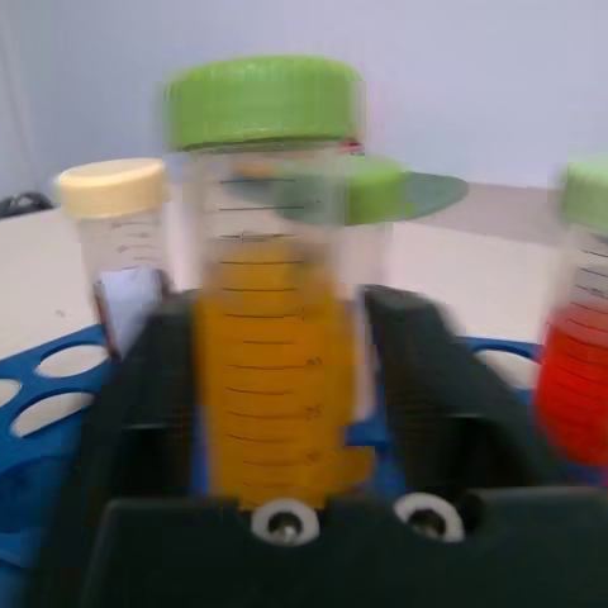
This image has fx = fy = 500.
**How much is the width of the green cap at pixel (256, 98)? In centimeters, please.**
1.2

**If you measured the green cap at pixel (256, 98) with a tape, what would you get along its longest side? In centimeters, please.**
3.3

**What depth would a depth sensor at the camera report for the green cap at pixel (256, 98)? In centimeters, please.**
7.7

